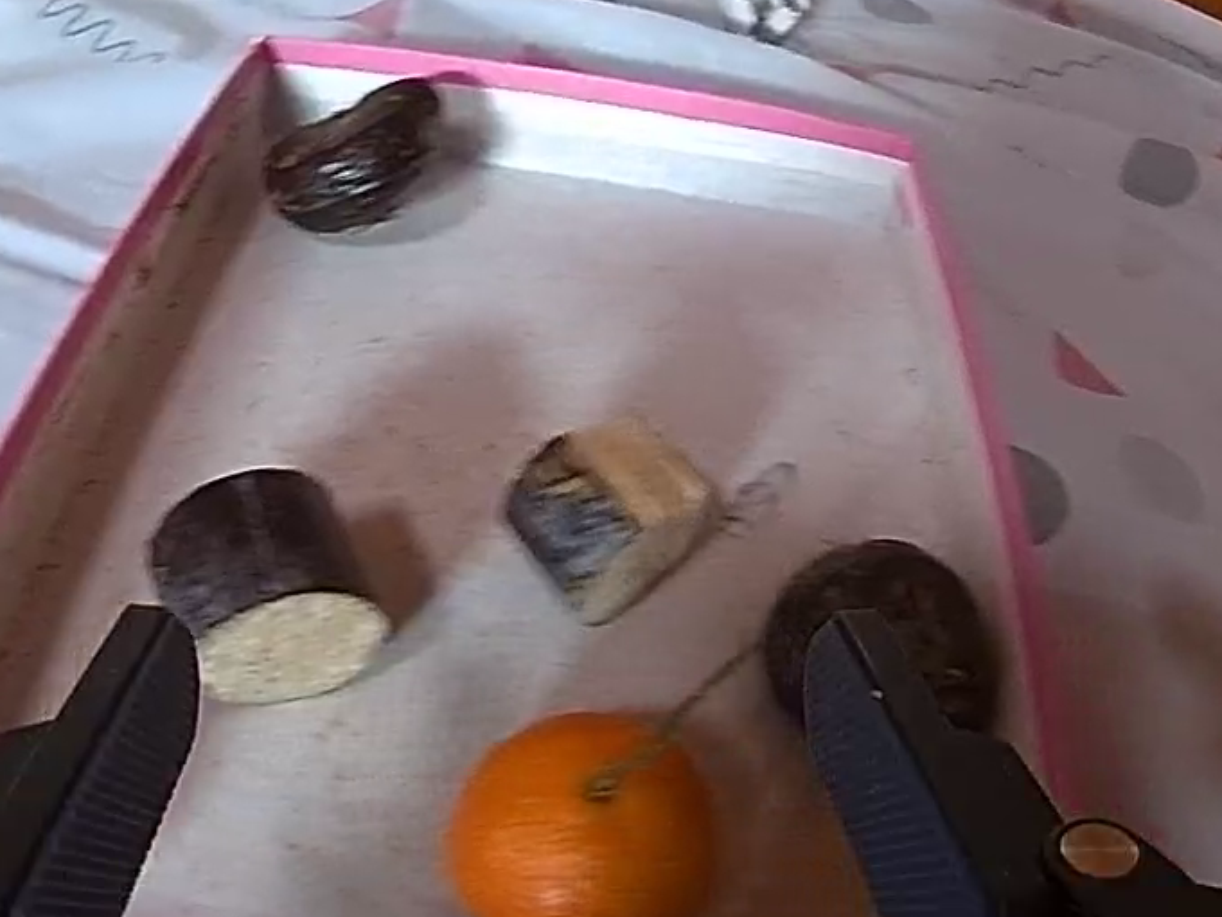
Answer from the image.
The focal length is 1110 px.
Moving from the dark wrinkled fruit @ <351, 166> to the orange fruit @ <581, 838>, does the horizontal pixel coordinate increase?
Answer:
yes
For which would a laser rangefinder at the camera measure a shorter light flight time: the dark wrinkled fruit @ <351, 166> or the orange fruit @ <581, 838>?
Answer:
the orange fruit
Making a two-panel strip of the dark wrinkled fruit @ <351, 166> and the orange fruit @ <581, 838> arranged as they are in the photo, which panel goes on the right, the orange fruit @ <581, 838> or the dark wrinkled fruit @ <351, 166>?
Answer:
the orange fruit
